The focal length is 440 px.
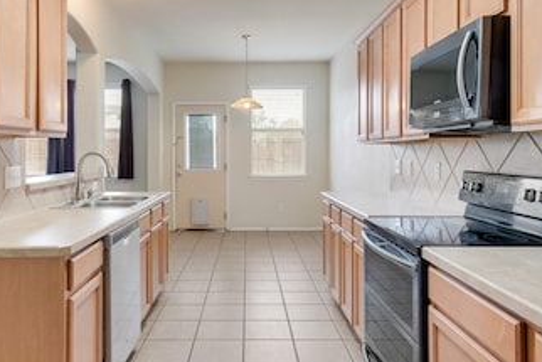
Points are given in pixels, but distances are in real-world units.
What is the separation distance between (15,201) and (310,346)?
1981 mm

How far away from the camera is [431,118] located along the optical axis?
2161mm

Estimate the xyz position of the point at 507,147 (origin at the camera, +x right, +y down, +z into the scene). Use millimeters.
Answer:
(1191, -178, 2258)

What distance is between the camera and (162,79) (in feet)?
21.6

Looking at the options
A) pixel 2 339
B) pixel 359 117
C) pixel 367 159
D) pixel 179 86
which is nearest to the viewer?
pixel 2 339

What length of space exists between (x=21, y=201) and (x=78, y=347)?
1.09 metres

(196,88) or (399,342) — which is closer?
(399,342)

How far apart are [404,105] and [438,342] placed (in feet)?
5.11

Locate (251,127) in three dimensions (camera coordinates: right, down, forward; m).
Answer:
(-0.31, -0.86, 6.82)

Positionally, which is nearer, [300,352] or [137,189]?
[300,352]

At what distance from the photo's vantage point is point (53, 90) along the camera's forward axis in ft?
7.64

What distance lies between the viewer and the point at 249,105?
5.59 m

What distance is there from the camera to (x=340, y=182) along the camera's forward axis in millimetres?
6119

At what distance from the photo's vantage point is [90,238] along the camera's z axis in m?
1.95

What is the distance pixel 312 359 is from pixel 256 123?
4588mm

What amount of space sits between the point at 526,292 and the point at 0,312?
1791mm

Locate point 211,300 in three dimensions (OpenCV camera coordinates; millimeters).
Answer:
(-505, 982, 3736)

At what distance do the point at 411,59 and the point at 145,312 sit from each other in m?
2.43

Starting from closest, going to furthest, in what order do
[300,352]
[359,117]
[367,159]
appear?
[300,352] < [359,117] < [367,159]

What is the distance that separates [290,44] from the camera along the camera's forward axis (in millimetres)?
5641

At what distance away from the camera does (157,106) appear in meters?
6.53

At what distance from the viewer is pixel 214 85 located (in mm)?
6723
